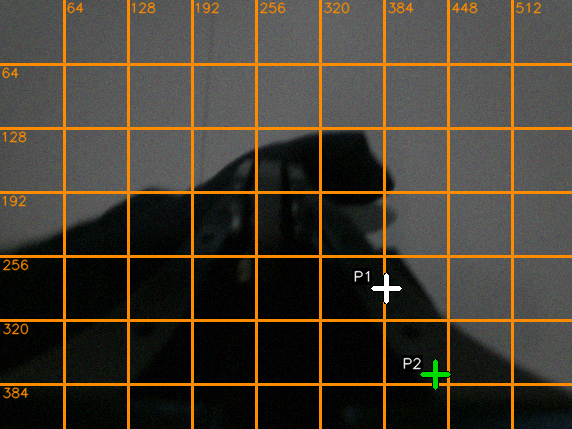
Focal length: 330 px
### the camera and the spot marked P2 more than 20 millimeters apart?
yes

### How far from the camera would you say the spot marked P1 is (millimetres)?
70 millimeters

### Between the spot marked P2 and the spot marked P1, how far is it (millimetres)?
22 millimeters

